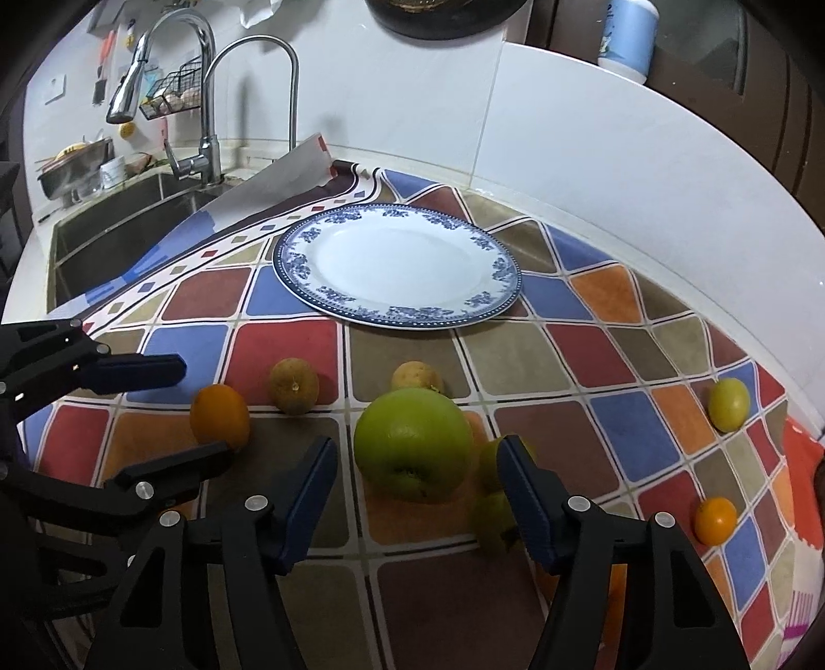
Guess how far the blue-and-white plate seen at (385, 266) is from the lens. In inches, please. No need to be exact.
10

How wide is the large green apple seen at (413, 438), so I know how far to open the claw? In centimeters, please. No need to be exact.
5

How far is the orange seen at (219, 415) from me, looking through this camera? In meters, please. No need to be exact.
0.12

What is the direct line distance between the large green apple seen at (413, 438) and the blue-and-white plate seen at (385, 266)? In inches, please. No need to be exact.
7

